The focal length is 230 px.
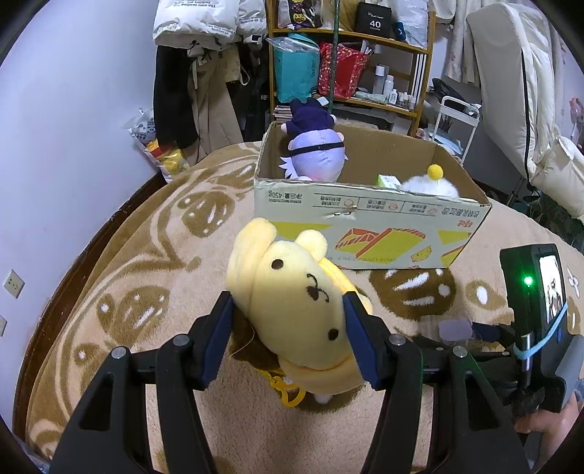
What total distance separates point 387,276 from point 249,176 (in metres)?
0.280

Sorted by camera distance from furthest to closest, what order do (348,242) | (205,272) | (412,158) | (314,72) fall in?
(314,72) → (412,158) → (205,272) → (348,242)

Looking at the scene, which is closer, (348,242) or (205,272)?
(348,242)

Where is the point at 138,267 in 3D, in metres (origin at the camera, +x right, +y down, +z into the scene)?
(-0.201, 0.040, 0.252)

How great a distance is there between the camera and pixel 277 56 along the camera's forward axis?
70.4 cm

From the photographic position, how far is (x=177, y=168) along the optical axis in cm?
95.7

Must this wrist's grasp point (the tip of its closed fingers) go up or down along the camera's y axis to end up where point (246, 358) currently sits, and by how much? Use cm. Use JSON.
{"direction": "down", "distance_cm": 3.5}

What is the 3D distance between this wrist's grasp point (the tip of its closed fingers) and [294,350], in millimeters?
35

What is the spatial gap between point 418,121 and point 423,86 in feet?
0.574

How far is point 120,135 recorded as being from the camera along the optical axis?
735mm

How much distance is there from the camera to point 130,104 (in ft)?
2.316

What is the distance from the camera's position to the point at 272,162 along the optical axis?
0.782ft

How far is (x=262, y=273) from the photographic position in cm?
11.5

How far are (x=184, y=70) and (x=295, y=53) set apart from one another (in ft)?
1.475

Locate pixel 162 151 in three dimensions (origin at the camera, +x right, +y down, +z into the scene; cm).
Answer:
(-57.7, -39.7, 85.7)

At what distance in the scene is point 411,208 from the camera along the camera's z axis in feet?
0.560

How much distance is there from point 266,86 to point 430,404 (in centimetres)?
121.1

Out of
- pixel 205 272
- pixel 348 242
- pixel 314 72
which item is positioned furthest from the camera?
pixel 314 72

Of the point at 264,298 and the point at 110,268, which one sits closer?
the point at 264,298

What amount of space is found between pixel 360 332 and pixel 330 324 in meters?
0.025

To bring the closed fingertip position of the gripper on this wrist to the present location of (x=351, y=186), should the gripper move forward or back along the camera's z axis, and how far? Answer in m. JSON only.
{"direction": "forward", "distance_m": 0.028}

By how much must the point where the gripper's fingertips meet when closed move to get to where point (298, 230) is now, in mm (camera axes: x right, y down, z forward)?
(9, -41, 67)

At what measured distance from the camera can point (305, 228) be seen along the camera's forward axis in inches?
7.64

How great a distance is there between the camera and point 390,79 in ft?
2.583

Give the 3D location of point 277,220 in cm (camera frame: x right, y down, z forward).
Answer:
(-0.9, -1.4, 18.8)

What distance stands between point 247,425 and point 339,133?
0.327 meters

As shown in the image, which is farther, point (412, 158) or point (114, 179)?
point (114, 179)
